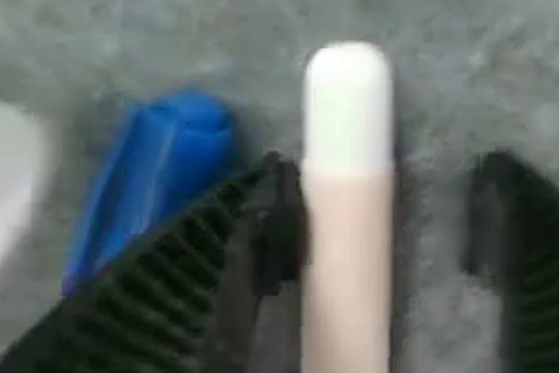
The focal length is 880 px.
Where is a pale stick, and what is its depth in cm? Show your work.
Position in the image: (347, 196)
Endpoints: (302, 291), (390, 295)
Apparent size = √((390 - 302)² + (295 - 291)²) = 88 px
Actual size ≈ 1.2 cm
Distance from the camera = focal length × actual size / apparent size = 880 × 1.2 / 88 = 12.0 cm
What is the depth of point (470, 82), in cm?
11.3
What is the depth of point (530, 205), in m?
0.107
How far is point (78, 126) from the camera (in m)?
0.119
